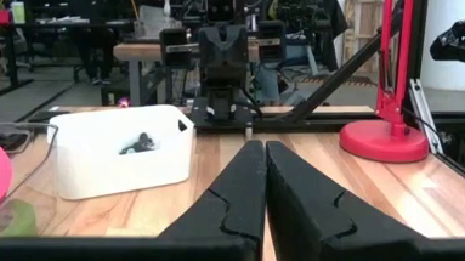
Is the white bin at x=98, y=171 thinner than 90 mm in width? No
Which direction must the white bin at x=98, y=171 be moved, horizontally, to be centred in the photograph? Right
